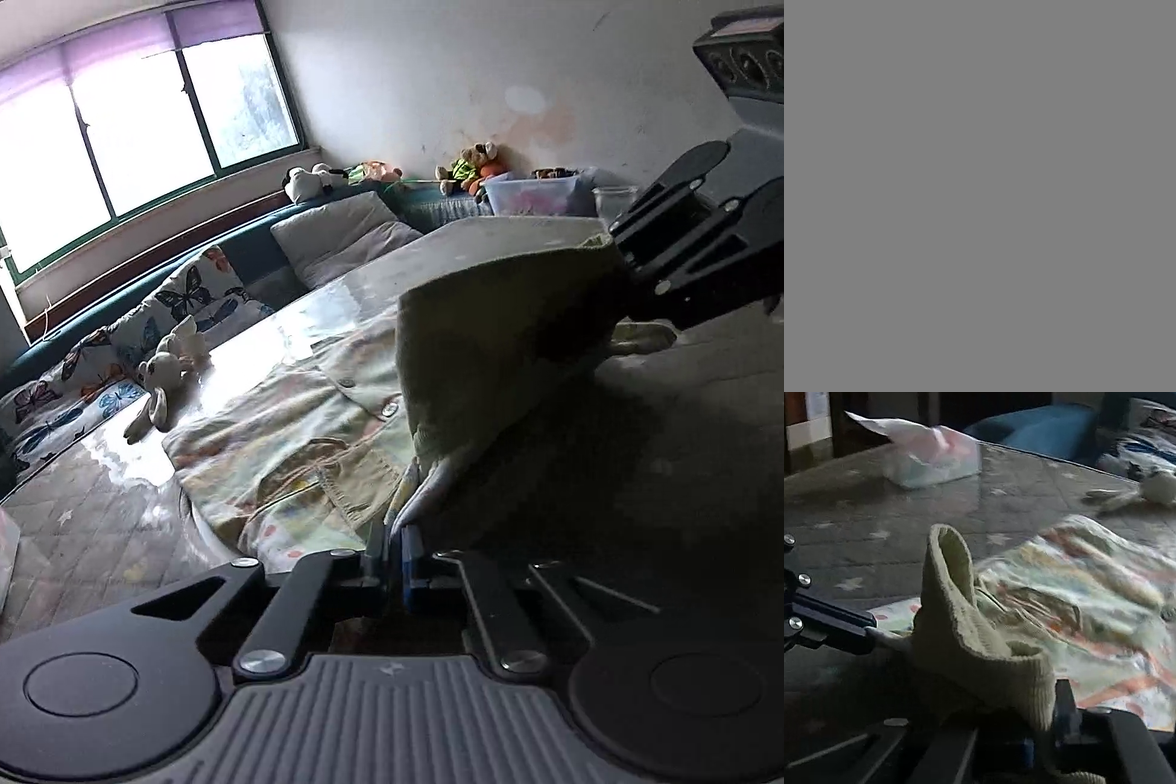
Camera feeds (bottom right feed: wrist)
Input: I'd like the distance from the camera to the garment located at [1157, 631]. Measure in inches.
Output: 13 inches
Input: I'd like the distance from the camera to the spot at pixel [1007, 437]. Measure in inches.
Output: 56 inches
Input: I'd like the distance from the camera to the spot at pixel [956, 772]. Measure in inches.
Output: 3 inches
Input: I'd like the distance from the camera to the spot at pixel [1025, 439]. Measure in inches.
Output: 58 inches
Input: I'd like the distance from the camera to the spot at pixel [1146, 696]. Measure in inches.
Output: 10 inches
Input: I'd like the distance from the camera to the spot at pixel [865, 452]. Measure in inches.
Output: 30 inches
